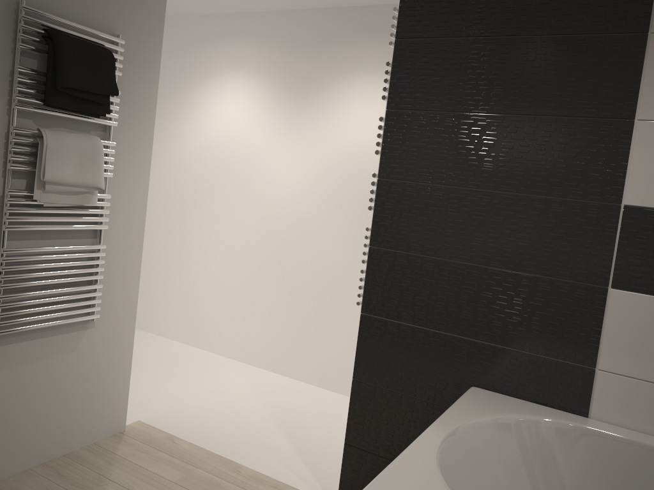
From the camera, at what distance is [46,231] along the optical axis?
92.1 inches

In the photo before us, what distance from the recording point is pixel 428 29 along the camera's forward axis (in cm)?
219

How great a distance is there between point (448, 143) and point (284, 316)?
2.17m

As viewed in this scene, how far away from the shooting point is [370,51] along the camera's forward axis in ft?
11.9

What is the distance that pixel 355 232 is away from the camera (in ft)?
12.1

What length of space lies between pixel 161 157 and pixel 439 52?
9.61ft

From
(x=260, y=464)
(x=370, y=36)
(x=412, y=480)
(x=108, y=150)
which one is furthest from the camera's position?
(x=370, y=36)

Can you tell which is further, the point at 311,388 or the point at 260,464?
the point at 311,388

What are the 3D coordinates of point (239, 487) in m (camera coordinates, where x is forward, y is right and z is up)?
(2.47, -0.38, -1.14)

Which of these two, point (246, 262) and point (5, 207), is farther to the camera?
point (246, 262)

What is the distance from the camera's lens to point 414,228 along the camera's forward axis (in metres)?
2.23

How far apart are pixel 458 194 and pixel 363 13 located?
78.0 inches

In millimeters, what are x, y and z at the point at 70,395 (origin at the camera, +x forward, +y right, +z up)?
(2556, -1158, -763)

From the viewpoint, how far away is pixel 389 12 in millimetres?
3556

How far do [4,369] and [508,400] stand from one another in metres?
1.95

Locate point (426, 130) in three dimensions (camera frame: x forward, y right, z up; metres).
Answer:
(2.20, 0.39, 0.37)

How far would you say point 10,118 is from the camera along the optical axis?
7.00ft

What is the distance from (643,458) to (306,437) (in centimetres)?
174

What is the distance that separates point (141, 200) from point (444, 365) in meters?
1.62

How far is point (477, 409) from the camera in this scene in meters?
1.87

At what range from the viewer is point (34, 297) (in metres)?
2.34

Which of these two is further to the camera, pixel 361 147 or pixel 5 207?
pixel 361 147

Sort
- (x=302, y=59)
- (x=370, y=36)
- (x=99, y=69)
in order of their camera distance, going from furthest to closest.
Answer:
(x=302, y=59) > (x=370, y=36) > (x=99, y=69)
